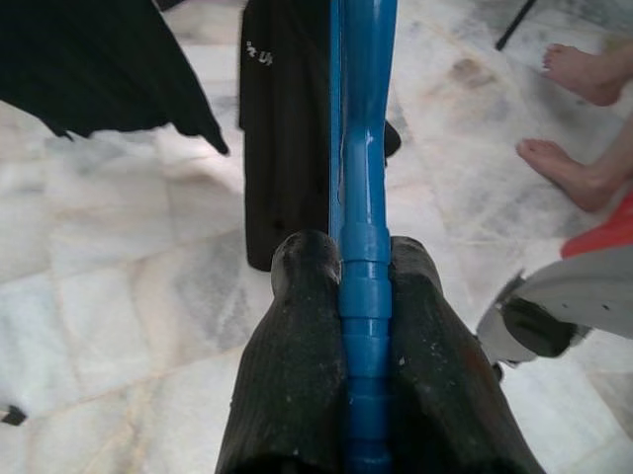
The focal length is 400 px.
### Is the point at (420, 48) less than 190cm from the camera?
Yep

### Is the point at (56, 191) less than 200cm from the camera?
Yep

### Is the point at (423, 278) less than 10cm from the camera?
Yep

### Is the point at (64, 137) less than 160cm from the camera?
Yep

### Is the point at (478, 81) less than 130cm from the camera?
Yep

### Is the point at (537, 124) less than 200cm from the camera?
Yep

